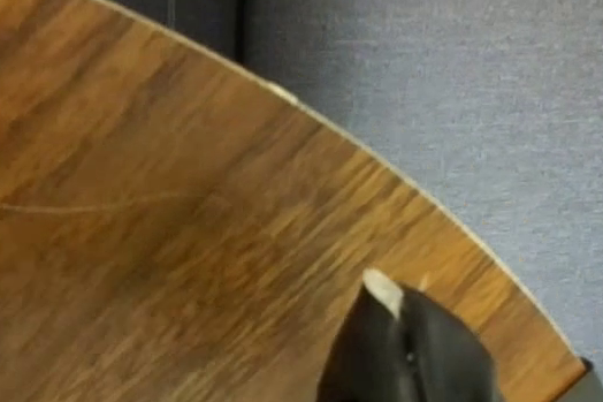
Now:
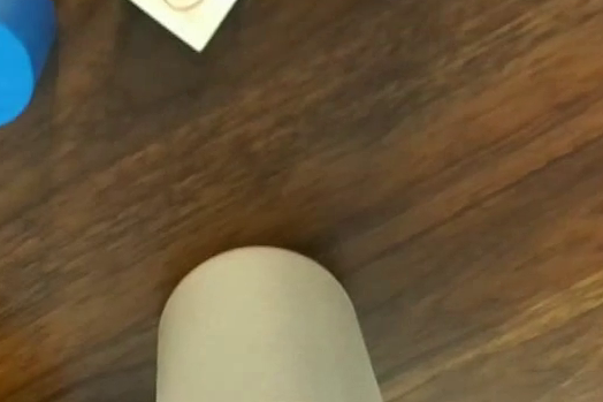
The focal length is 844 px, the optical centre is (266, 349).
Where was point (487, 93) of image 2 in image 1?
[314, 348]
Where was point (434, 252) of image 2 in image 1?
out of view
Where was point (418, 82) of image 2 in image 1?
[224, 361]
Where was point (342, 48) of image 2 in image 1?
[110, 352]
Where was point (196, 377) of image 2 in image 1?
out of view
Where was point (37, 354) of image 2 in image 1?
out of view
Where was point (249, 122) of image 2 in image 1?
out of view
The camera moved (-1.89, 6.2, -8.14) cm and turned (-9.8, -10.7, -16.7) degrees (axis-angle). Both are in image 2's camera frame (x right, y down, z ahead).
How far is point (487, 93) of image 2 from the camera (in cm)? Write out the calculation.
In image 1: (314, 348)
Lens distortion: small
With the camera's turn undone = (314, 348) rotated by (9.8, 10.7, 16.7) degrees = (495, 240)
Disparity in y = 240 - 93 = 147 px
Pixels from centre = 240 - 349 = -109 px
Depth = (focal length * move down - pixels from centre * move ahead) / disparity = (844 * 6.2 - (-109) * (-8.14)) / 147 = (5232.8 - 887.26) / 147 = 4345.54 / 147 = 29.6 cm
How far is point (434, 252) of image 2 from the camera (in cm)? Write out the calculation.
In image 1: out of view, so can't triangulate
Depth by eye ≈ 33.4 cm
